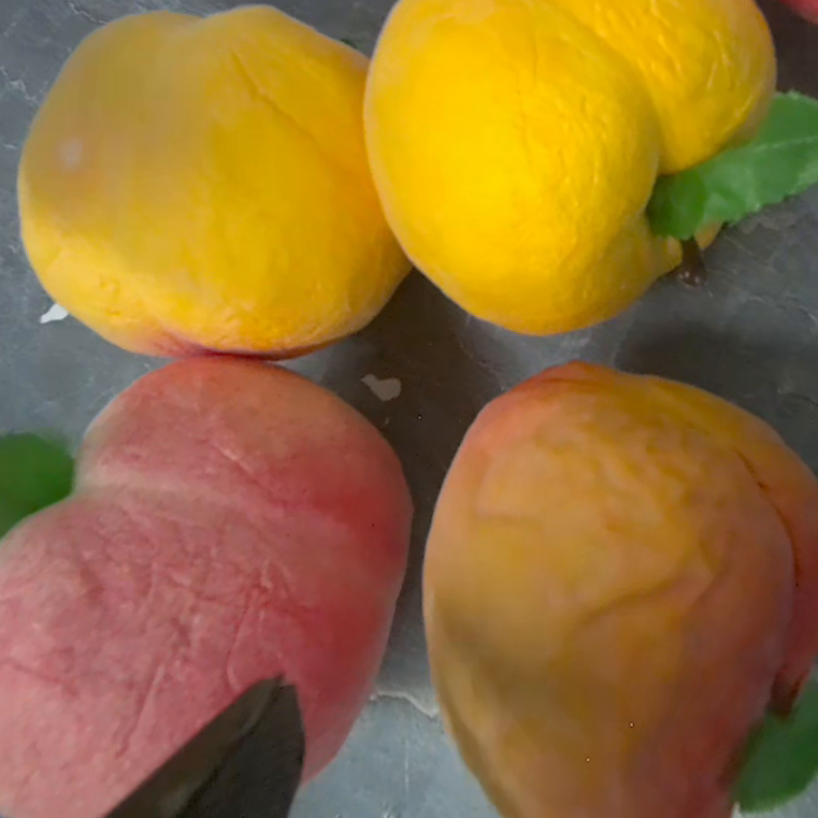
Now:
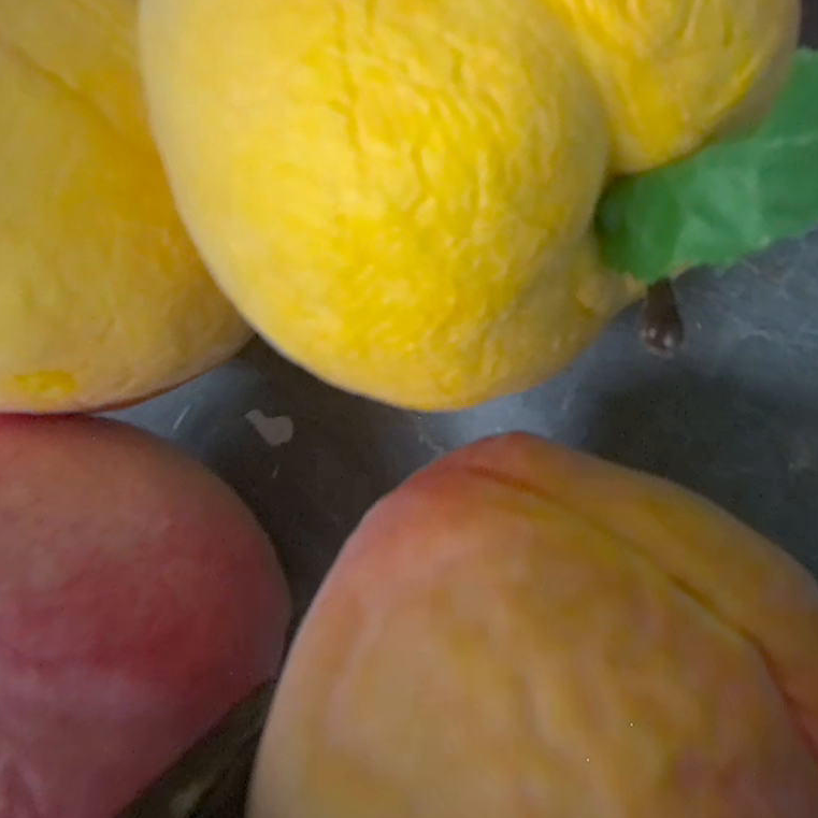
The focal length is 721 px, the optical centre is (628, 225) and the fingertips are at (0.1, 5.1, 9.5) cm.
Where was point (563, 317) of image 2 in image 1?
[630, 267]
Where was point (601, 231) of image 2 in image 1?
[651, 212]
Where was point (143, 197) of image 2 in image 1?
[340, 199]
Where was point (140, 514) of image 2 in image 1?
[328, 419]
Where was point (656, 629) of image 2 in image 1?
[675, 438]
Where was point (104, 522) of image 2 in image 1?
[308, 421]
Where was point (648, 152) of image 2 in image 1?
[684, 157]
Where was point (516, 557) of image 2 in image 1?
[585, 411]
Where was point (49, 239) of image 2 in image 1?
[286, 224]
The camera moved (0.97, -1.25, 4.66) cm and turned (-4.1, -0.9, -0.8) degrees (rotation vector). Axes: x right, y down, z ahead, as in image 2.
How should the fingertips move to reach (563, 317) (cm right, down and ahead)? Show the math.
Match in image 1: (630, 267)
Lens distortion: small
Without the rotation = (630, 267) rotated by (4.1, 0.9, 0.8) degrees = (641, 215)
Disparity in y = 215 - 317 = -102 px
Pixels from centre = 215 - 225 = -10 px
Depth = (focal length * move down - pixels from centre * move ahead) / disparity = (721 * (-1.25) - (-10) * 4.66) / (-102) = (-901.25 - (-46.6)) / (-102) = -854.65 / (-102) = 8.4 cm
Right of the camera = (x - centre x) * depth / focal length = (563 - 628) * 8.4 / 721 = -0.8 cm
Down from the camera = (y - centre y) * depth / focal length = (317 - 225) * 8.4 / 721 = 1.1 cm
From the fingertips = (right, down, depth) - fingertips = (-0.8, 1.1, 8.4) - (0.1, 5.1, 9.5) = (-0.9, -4.0, -1.1) cm
Between the fingers? no
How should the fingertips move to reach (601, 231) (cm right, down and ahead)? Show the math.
Match in image 1: (651, 212)
Lens distortion: small
Without the rotation = (651, 212) rotated by (4.1, 0.9, 0.8) degrees = (663, 161)
Disparity in y = 161 - 231 = -70 px
Pixels from centre = 161 - 225 = -64 px
Depth = (focal length * move down - pixels from centre * move ahead) / disparity = (721 * (-1.25) - (-64) * 4.66) / (-70) = (-901.25 - (-298.24)) / (-70) = -603.01 / (-70) = 8.6 cm
Right of the camera = (x - centre x) * depth / focal length = (601 - 628) * 8.6 / 721 = -0.3 cm
Down from the camera = (y - centre y) * depth / focal length = (231 - 225) * 8.6 / 721 = 0.1 cm
From the fingertips = (right, down, depth) - fingertips = (-0.3, 0.1, 8.6) - (0.1, 5.1, 9.5) = (-0.4, -5.0, -0.9) cm
Between the fingers? no
